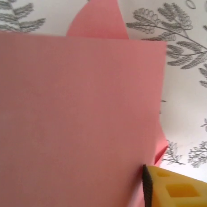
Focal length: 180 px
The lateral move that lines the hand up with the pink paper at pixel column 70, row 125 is 1 inch left.
